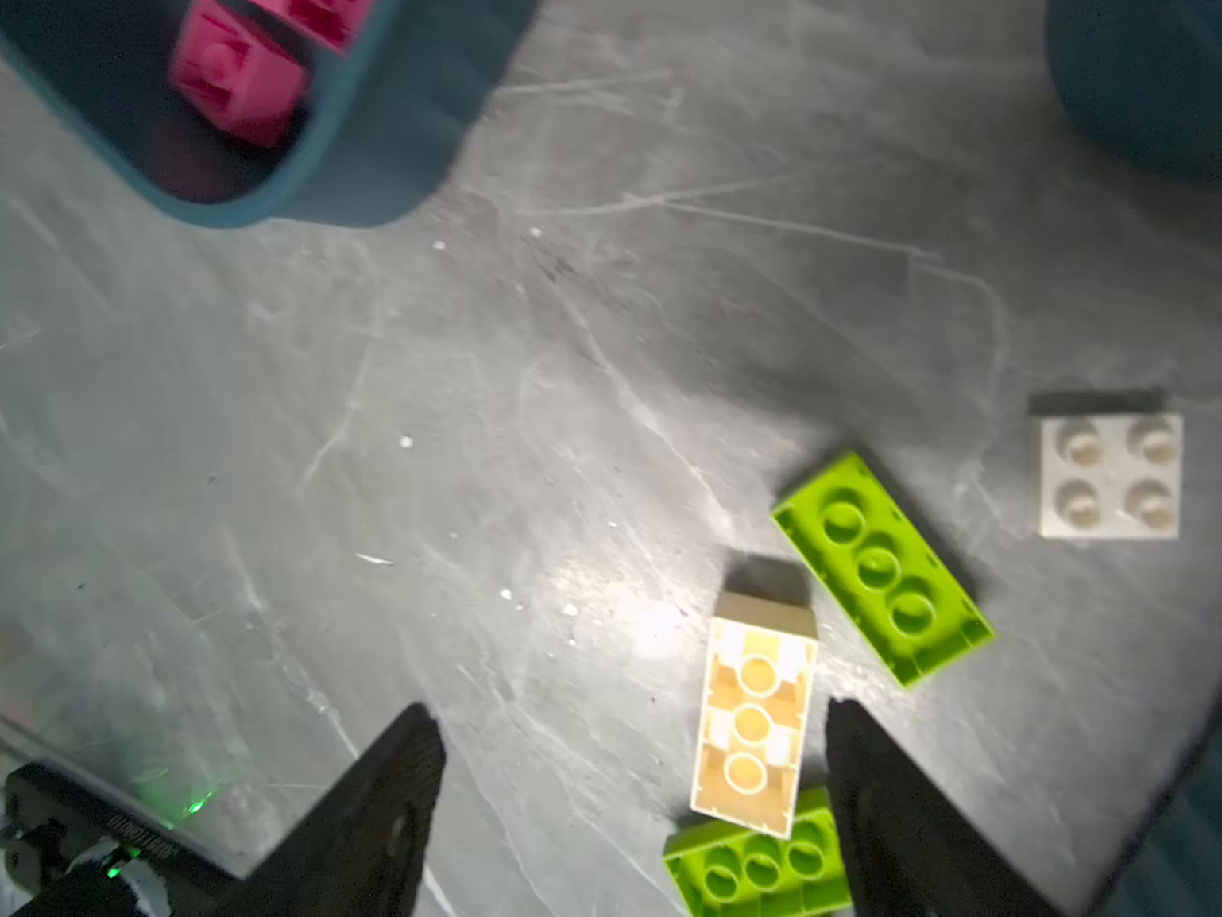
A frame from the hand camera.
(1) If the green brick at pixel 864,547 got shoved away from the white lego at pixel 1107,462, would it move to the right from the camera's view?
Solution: No.
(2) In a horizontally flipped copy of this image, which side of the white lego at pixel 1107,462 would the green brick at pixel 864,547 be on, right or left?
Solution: Right.
